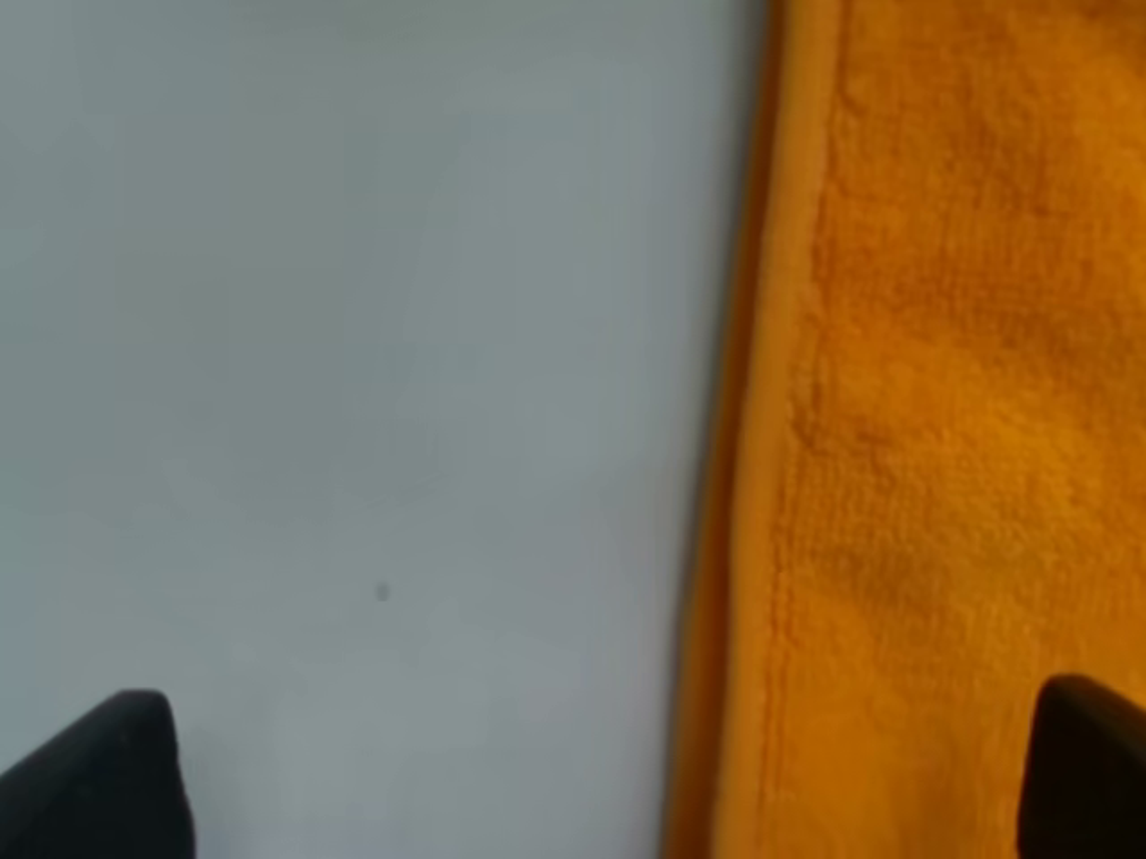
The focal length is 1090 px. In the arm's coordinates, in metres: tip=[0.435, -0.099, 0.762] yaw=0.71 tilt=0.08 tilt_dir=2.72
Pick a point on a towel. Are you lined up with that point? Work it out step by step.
Towel: at (921, 537)
Going straight down, the gripper lands at: (595, 580)
Gap right in the picture ~ 0.041 m
Gap up in the picture ~ 0.009 m
Picture right, in the arm's axes = (cos(yaw), sin(yaw)) = (cos(0.71), sin(0.71)) = (0.758, 0.652)
Picture up, in the arm's axes = (-sin(yaw), cos(yaw)) = (-0.652, 0.758)
Move = gap right * picture right + gap up * picture up = 0.041 * (0.758, 0.652) + 0.009 * (-0.652, 0.758) = (0.025, 0.034) m
Target = tip + move = (0.435, -0.099) + (0.025, 0.034) = (0.460, -0.065) m
Distance to move = sqrt(0.025**2 + 0.034**2) = 0.042 m
Lined up (within 0.02 m)? 0.042 >= 0.02, so no
